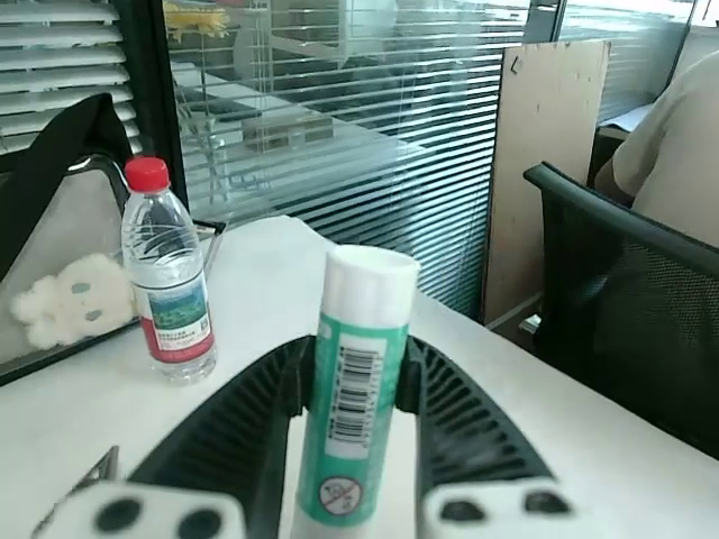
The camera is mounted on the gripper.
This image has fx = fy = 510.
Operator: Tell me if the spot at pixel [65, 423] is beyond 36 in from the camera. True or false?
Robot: False
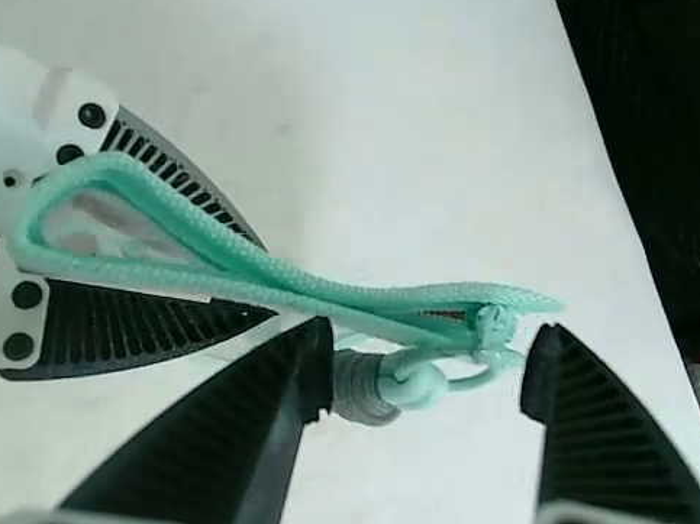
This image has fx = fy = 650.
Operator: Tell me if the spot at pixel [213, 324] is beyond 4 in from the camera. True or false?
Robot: True
